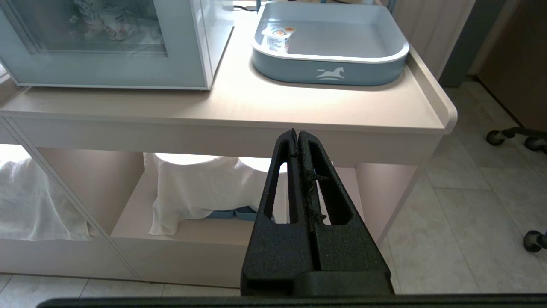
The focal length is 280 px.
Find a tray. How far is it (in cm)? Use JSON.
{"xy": [348, 46], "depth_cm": 70.1}
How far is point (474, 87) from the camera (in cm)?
203.8
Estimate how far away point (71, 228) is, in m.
0.856
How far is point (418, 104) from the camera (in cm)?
52.3
